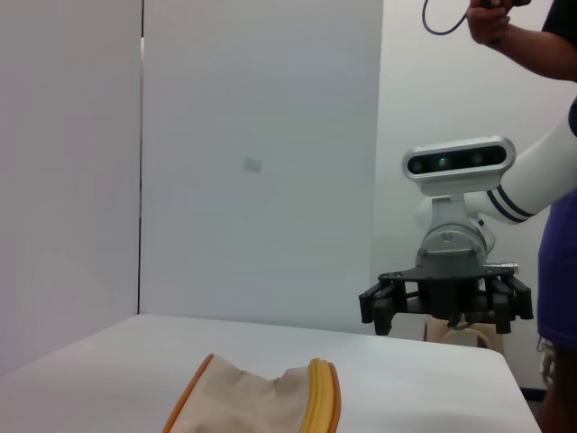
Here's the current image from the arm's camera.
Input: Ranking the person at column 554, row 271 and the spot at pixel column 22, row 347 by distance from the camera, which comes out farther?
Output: Measured from the camera, the farther of the person at column 554, row 271 and the spot at pixel column 22, row 347 is the person at column 554, row 271.
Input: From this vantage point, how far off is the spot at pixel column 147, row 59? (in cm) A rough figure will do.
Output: Looking through the camera, the spot at pixel column 147, row 59 is about 91 cm away.
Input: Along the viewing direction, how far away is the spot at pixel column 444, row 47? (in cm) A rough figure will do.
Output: Along the camera's viewing axis, the spot at pixel column 444, row 47 is 218 cm out.
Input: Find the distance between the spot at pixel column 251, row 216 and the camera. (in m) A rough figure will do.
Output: The depth of the spot at pixel column 251, row 216 is 0.92 m.
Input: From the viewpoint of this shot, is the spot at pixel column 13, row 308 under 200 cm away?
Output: Yes
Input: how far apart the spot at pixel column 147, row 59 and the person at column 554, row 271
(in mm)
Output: The 3D distance between the spot at pixel column 147, row 59 and the person at column 554, row 271 comes to 888 mm.
